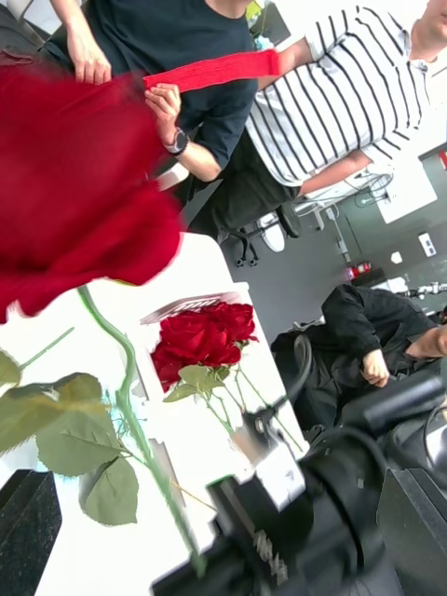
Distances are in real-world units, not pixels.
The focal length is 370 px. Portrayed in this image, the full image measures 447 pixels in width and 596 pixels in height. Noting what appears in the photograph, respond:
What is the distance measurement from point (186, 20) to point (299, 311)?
283.5 cm

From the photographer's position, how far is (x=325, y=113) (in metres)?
1.356

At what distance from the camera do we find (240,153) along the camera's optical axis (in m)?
1.528

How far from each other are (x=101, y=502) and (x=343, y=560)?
0.343 meters

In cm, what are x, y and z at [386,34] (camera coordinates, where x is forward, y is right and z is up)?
(126.6, 57.7, 92.5)

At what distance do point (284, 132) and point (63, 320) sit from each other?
122.5 cm

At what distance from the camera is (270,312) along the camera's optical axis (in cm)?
297.3

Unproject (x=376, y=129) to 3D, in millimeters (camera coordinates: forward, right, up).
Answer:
(1368, 586, 636)

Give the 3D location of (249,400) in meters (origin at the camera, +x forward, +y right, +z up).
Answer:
(0.770, 0.058, -0.217)

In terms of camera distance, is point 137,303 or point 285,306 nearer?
point 137,303

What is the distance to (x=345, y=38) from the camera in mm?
1307

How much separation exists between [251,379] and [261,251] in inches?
100.75

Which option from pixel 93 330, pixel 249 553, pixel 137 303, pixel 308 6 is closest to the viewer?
pixel 249 553

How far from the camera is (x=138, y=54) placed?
945 millimetres

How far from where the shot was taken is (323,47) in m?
1.357

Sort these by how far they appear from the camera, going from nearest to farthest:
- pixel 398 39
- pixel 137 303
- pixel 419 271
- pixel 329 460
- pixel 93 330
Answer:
1. pixel 329 460
2. pixel 93 330
3. pixel 137 303
4. pixel 398 39
5. pixel 419 271

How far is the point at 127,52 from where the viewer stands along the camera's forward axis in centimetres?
93.9

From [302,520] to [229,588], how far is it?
60 mm

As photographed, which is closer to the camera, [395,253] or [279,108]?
[279,108]

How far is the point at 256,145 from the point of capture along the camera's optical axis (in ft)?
4.842

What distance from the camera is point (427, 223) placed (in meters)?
4.843

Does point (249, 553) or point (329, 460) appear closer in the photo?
point (249, 553)

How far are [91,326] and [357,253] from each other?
5.282m
